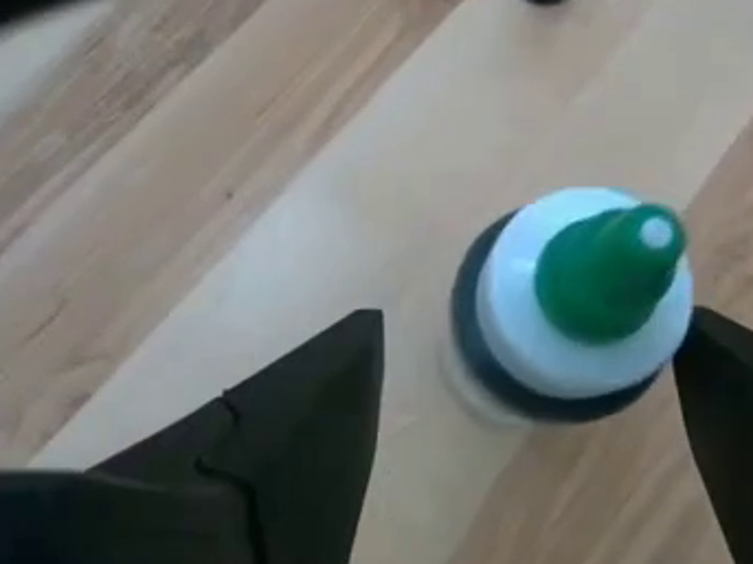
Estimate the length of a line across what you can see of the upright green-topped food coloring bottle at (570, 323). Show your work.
Physical size ≈ 3.3 cm
Opposite edges: (564, 422), (579, 188)
Apparent size = √((579 - 564)² + (422 - 188)²) = 234 px
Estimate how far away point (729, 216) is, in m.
0.203
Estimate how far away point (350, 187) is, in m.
0.199
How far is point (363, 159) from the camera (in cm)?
20.2
